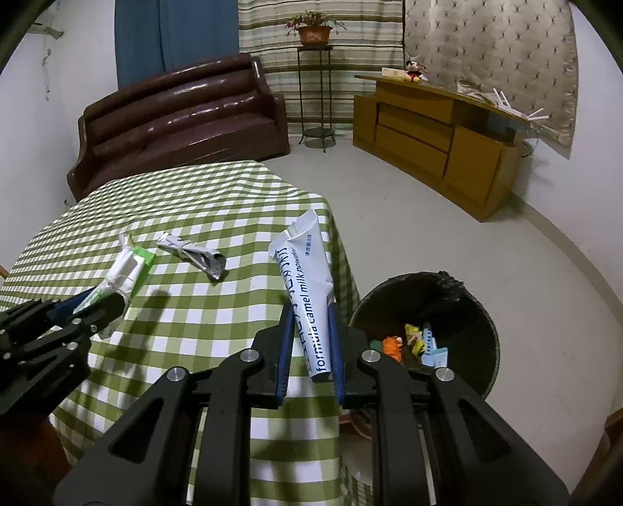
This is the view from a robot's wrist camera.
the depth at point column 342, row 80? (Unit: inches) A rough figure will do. About 65 inches from the camera.
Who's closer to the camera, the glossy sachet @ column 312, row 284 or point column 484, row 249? Should be the glossy sachet @ column 312, row 284.
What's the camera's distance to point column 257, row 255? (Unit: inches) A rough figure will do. 8 inches.
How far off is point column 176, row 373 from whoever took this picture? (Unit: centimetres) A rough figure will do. Point column 176, row 373 sits about 6 centimetres away.
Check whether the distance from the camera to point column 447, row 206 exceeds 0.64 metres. yes
